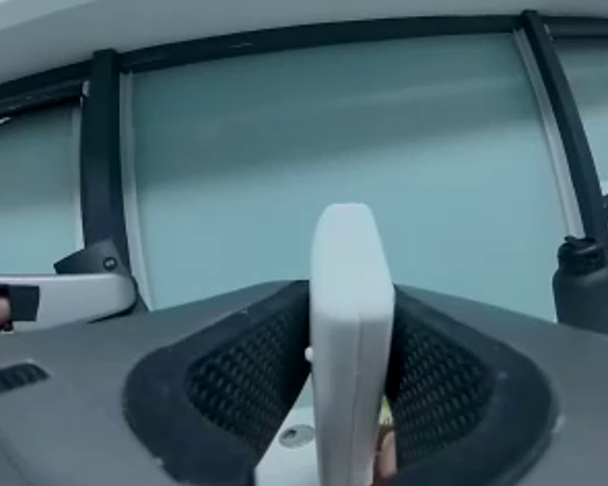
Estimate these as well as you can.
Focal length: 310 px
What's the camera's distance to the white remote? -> 10.3 cm
